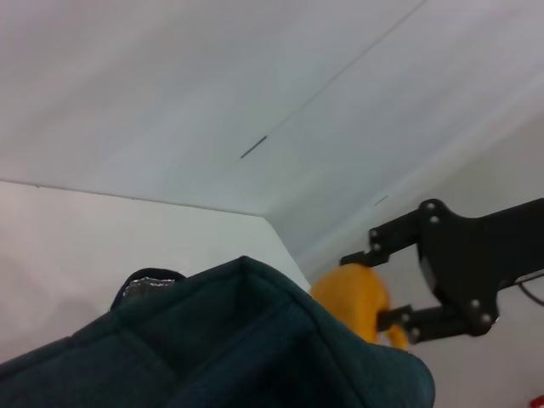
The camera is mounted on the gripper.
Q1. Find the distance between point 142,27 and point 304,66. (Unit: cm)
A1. Approximately 21.4 centimetres.

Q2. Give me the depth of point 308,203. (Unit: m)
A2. Approximately 0.998 metres.

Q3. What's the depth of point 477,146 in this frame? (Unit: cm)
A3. Approximately 137.4 centimetres.

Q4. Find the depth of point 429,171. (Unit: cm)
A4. Approximately 132.9 centimetres.

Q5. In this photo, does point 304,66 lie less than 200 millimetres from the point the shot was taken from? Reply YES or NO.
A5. NO.

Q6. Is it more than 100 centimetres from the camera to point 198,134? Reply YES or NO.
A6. NO.

